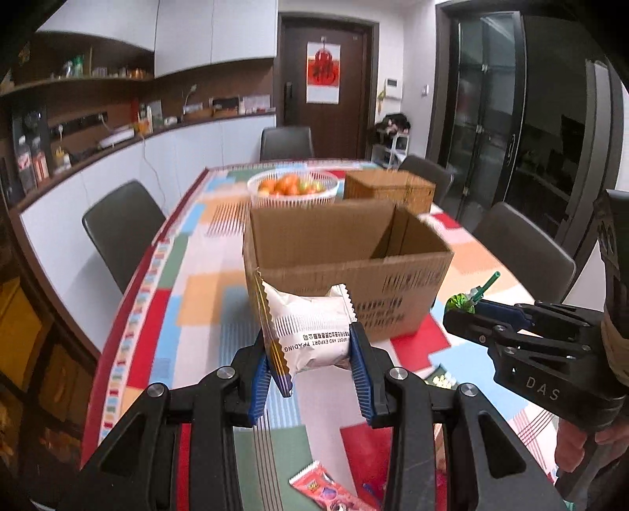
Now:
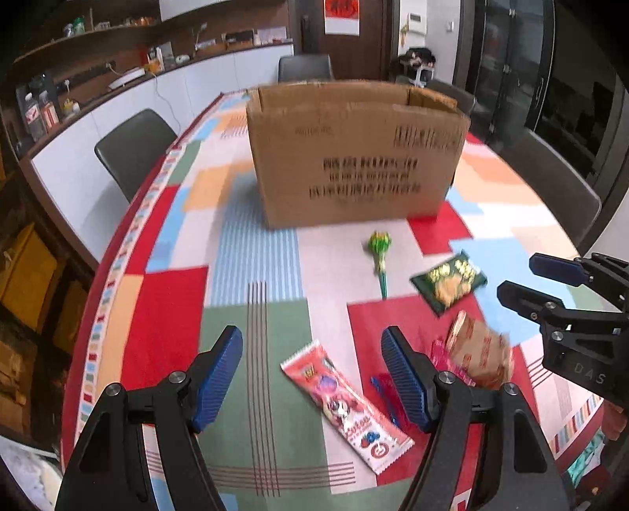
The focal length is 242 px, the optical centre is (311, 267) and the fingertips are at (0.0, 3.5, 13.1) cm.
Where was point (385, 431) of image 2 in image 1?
out of view
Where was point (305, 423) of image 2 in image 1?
out of view
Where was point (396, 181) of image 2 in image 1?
[382, 316]
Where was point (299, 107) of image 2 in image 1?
[298, 270]
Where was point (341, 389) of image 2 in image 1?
[340, 495]
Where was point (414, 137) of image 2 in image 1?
[401, 282]
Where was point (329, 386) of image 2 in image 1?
[330, 494]
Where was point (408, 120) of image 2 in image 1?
[397, 269]
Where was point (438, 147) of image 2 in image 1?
[422, 284]
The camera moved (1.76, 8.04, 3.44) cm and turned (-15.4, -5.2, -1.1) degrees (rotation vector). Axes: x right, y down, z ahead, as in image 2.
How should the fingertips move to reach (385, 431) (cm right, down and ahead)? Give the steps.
Same point in image 1: out of view, so can't triangulate
Depth ≈ 15.0 cm
Right of the camera ≈ 5.8 cm
Down from the camera ≈ 12.8 cm
Offset = (right, down, depth) − fingertips = (5.8, 12.8, 15.0) − (0.0, 3.5, 13.1) = (5.8, 9.3, 1.9) cm
Would closing now pinch that exact spot? no
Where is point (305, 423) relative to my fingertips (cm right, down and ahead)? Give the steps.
Same point in image 1: out of view, so can't triangulate
Depth ≈ 16.5 cm
Right of the camera ≈ -0.5 cm
Down from the camera ≈ 12.6 cm
Offset = (right, down, depth) − fingertips = (-0.5, 12.6, 16.5) − (0.0, 3.5, 13.1) = (-0.5, 9.1, 3.4) cm
Would closing now pinch that exact spot? no
